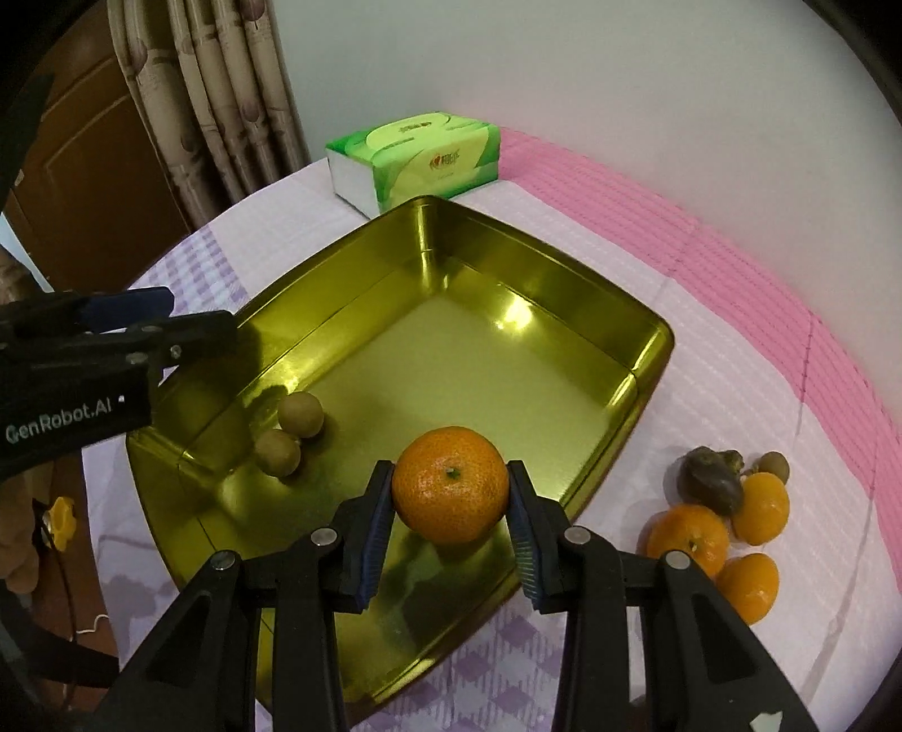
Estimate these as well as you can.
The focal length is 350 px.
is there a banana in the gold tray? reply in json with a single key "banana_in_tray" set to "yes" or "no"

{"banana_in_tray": "no"}

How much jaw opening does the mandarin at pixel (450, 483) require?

Approx. 1.5 inches

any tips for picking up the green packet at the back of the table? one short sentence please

grip it lightly by its sides so the soft pack doesn't get crushed.

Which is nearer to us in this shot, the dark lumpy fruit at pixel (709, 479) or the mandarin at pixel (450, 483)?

The mandarin

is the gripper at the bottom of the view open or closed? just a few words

partly open, closed around a fruit

